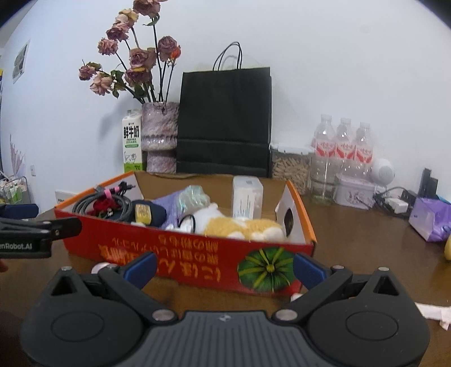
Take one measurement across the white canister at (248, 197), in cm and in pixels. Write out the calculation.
Actual size ≈ 4.2 cm
Edge pixels: (232, 197), (262, 198)
Size in pixels = √((262 − 232)² + (198 − 197)²) = 30 px
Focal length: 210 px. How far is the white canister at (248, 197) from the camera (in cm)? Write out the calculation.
Distance from the camera = focal length × actual size ÷ size in pixels = 210 × 4.2 ÷ 30 = 29.4 cm
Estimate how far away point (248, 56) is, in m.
0.527
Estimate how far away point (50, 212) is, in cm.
37.4
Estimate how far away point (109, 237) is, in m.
0.209
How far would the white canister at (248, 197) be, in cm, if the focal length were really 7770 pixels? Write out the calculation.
Distance from the camera = focal length × actual size ÷ size in pixels = 7770 × 4.2 ÷ 30 = 1087.8 cm
